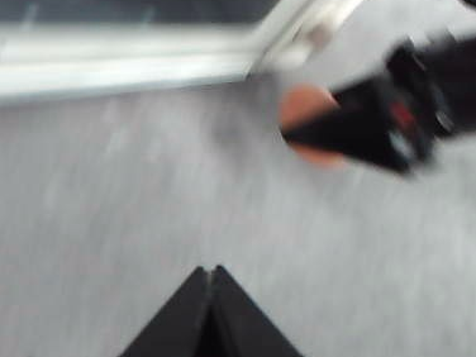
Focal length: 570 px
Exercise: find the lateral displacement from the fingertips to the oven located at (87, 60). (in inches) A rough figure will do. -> Looks like 3 inches left.
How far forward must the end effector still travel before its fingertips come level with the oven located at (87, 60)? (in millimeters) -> The oven located at (87, 60) is 277 millimeters ahead.
